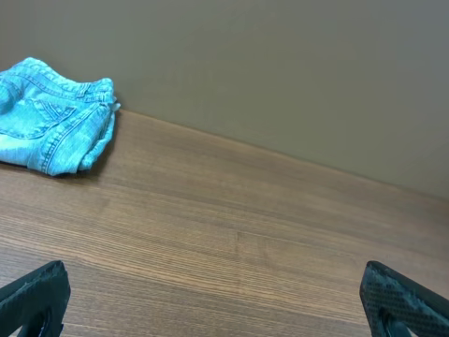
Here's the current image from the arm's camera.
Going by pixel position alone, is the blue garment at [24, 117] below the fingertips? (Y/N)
N.

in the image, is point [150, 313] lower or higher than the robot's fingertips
Lower.

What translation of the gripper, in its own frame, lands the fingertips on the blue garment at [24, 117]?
Left: 26.9 cm, down: 4.8 cm and forward: 33.7 cm.

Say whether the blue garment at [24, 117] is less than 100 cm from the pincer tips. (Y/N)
Y.

